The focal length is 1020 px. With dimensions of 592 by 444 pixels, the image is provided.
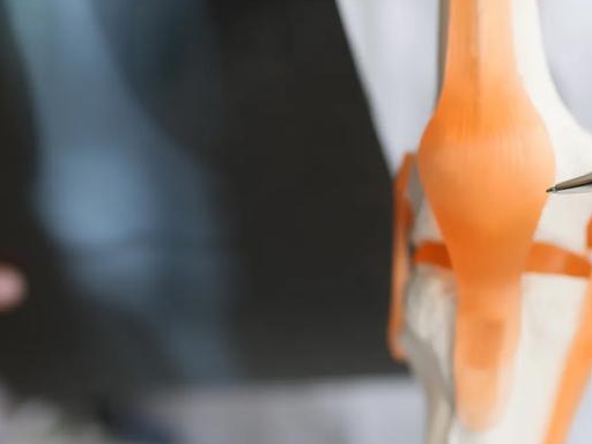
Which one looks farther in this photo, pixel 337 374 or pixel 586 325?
pixel 337 374

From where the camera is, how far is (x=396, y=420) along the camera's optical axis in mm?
517

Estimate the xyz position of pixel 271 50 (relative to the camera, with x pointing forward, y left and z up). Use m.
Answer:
(0.29, 0.01, 0.05)

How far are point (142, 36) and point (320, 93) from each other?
0.06 metres

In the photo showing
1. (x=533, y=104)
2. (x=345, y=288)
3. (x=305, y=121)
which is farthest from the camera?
(x=345, y=288)

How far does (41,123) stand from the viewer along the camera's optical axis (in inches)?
14.6

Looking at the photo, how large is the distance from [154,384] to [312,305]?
0.10m

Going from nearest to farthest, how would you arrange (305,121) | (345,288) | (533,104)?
(533,104) → (305,121) → (345,288)

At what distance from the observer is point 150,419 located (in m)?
0.58

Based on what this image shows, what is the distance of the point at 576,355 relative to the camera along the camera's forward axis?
0.25 meters

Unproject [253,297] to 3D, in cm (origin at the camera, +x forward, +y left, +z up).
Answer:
(40, 2, -3)

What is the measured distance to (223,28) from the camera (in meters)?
0.30

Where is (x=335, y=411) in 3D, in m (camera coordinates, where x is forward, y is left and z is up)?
(0.52, -0.02, -0.10)

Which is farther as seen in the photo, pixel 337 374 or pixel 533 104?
pixel 337 374

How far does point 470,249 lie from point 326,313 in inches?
6.1

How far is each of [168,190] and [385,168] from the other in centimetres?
10

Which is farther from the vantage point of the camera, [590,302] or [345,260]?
[345,260]

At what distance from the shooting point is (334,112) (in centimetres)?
29

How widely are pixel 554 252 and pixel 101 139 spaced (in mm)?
185

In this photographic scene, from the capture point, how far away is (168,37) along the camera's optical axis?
314 millimetres

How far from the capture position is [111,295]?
418 mm

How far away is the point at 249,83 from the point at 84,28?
0.06 meters

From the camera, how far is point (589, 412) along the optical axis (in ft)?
1.64
